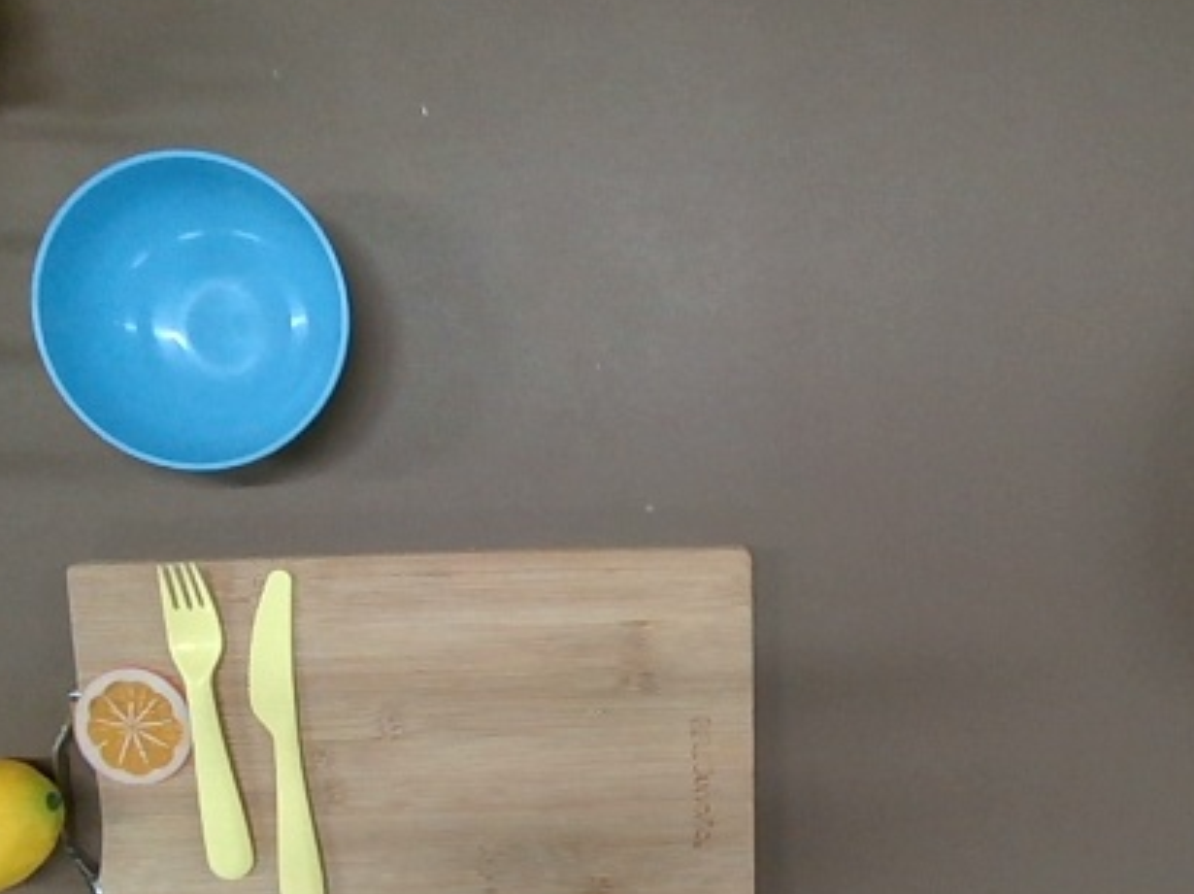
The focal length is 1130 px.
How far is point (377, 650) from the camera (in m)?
0.551
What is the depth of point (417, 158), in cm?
53.2
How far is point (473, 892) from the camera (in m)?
0.572
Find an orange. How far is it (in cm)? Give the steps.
Pixel: (132, 714)
Opposite edges: (131, 668), (131, 784)
Apparent size = 784 - 668 = 116 px
Physical size ~ 5.8 cm
Depth = focal length * physical size / apparent size = 1130 * 5.8 / 116 = 56.5 cm
